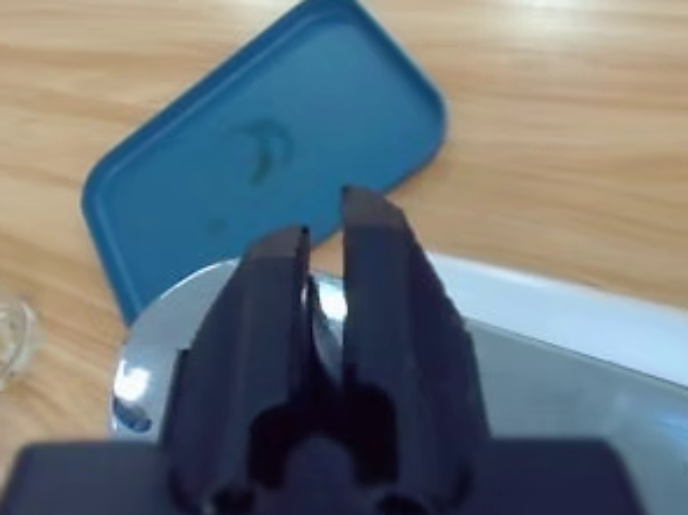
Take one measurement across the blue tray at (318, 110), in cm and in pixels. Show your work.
Actual size ≈ 23.1 cm
Edges: (107, 275), (402, 54)
Apparent size = √((402 − 107)² + (275 − 54)²) = 369 px
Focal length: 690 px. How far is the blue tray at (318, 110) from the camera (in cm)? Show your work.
Depth = focal length × actual size ÷ apparent size = 690 × 23.1 ÷ 369 = 43.2 cm
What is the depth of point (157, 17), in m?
0.530
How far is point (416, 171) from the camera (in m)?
0.386
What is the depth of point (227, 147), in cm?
45.1
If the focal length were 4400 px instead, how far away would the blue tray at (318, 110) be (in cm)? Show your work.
Depth = focal length × actual size ÷ apparent size = 4400 × 23.1 ÷ 369 = 275.4 cm
